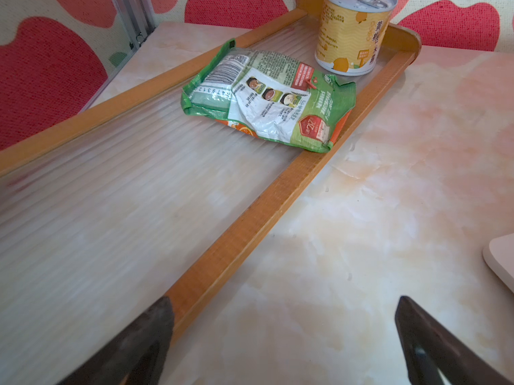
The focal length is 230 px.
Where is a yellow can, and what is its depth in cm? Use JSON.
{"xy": [351, 28], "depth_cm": 22.7}
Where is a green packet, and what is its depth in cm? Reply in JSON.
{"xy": [274, 95], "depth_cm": 20.5}
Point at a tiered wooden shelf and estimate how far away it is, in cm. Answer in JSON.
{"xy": [245, 221], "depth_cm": 15.0}
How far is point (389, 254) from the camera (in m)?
0.164
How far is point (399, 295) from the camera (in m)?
0.149
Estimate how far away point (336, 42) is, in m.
0.240
